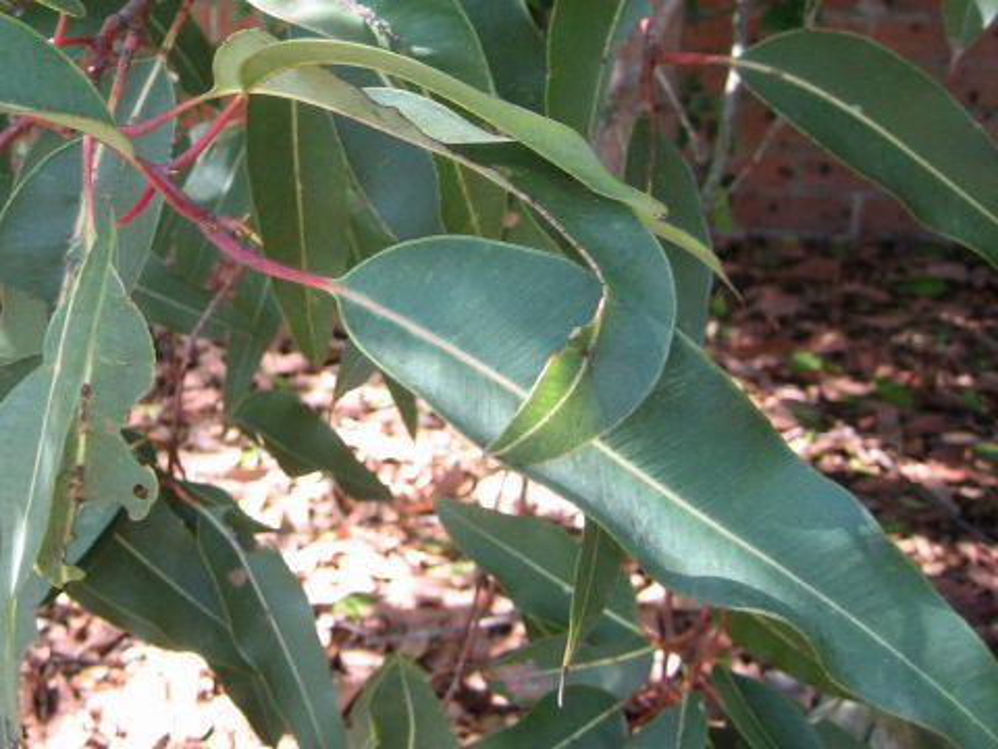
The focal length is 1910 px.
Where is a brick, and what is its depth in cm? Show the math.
Location: (793, 213)
Edge pixels: (734, 211), (851, 217)
Span in pixels = √((851 − 734)² + (217 − 211)²) = 117 px
Physical span ≈ 21.0 cm
Depth = focal length × physical span / span in pixels = 1910 × 21.0 / 117 = 342.8 cm
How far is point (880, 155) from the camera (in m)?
1.137
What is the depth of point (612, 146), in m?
1.516
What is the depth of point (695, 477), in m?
0.937
